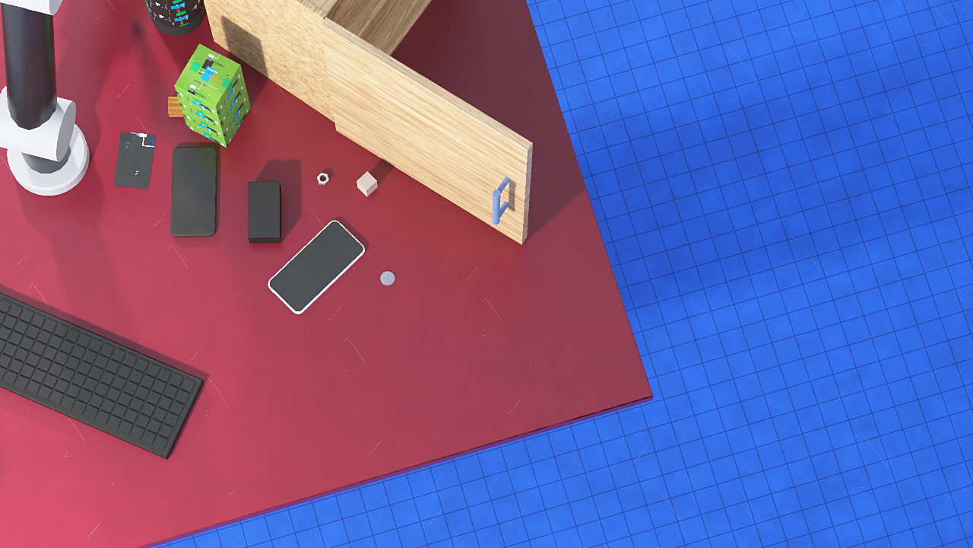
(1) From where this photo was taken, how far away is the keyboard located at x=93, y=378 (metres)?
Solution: 4.28 meters.
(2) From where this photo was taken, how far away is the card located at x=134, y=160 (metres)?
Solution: 4.38 meters.
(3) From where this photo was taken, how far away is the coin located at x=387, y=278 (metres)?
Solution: 4.34 meters.
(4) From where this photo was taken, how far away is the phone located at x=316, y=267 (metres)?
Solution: 4.33 meters.
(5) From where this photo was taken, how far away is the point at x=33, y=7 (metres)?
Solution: 3.93 meters.
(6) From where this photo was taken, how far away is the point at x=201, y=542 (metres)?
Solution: 5.05 meters.
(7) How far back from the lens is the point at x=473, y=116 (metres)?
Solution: 3.90 meters.
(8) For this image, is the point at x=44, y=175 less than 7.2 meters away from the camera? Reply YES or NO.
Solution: YES.
